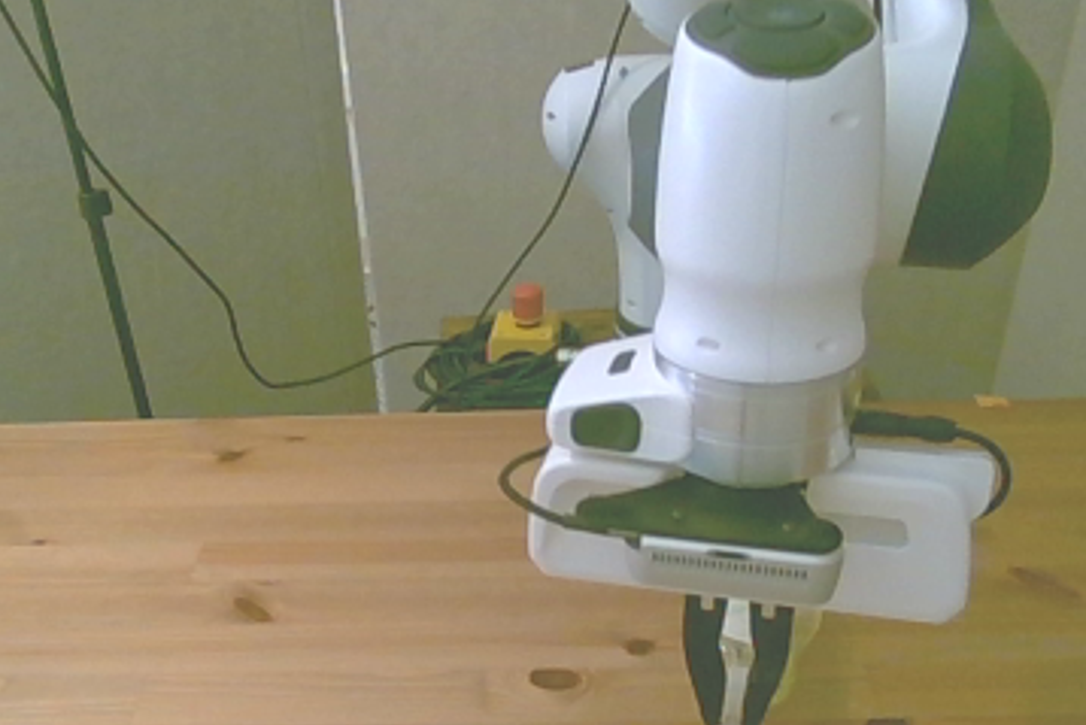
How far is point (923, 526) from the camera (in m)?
0.51
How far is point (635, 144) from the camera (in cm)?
51.1
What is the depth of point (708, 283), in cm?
45.6
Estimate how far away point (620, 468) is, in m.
0.53
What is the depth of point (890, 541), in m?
0.52
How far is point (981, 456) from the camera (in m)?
0.50
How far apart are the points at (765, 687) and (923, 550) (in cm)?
11.5
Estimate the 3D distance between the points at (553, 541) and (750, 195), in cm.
20.1
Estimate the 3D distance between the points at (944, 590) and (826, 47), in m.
0.24
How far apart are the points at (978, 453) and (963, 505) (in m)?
0.02
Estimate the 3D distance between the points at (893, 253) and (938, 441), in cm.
9.0
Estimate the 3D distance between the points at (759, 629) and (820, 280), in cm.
19.2
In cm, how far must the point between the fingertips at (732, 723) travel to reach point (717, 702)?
2.6
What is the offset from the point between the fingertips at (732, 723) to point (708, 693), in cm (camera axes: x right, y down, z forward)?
-1.6, -1.9, -2.1
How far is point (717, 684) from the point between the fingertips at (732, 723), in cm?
3.8
